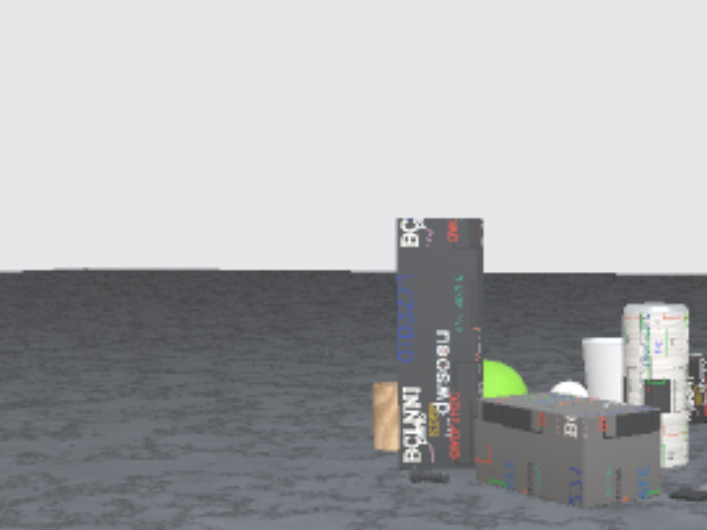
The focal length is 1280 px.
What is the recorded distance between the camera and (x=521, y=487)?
938 mm

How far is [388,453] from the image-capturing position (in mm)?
1125

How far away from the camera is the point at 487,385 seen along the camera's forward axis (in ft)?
3.649

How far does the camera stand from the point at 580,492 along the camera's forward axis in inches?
34.60

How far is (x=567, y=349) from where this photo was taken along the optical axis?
207.6cm

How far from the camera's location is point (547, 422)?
91.0 centimetres
